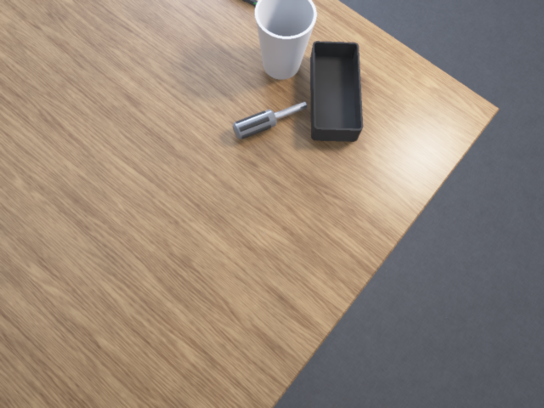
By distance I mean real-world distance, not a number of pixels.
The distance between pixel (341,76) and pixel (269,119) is 13.0 centimetres.
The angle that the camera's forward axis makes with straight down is 19 deg.
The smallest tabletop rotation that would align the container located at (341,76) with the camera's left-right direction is 89 deg.
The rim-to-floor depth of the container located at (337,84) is 3.0 centimetres.
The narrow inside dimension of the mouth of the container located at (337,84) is 5.7 centimetres.
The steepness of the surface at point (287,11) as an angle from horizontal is 84 deg.
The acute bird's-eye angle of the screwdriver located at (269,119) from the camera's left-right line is 24 deg.
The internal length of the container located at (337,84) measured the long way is 12.7 centimetres.
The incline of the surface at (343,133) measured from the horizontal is 88 deg.
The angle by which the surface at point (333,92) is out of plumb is 90 deg.
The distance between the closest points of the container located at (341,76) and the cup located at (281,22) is 1.1 centimetres.
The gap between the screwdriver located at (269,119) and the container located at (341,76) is 0.6 centimetres.
